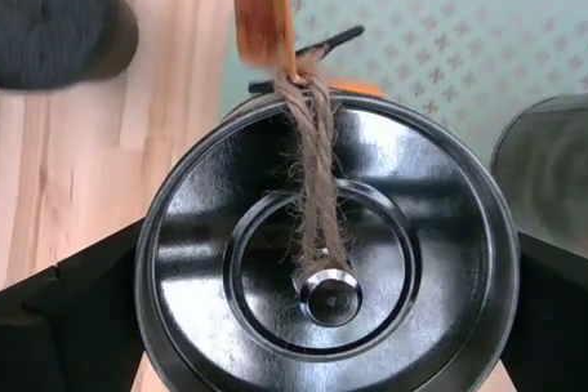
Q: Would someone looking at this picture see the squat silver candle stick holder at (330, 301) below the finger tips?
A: Yes.
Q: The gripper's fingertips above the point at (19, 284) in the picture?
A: Yes.
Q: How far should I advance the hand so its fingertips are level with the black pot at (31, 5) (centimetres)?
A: 19.1 centimetres from the fingertips.
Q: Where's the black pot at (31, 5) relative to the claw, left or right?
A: Easy: left.
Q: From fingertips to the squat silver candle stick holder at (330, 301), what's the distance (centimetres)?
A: 3.1 centimetres in a straight line.
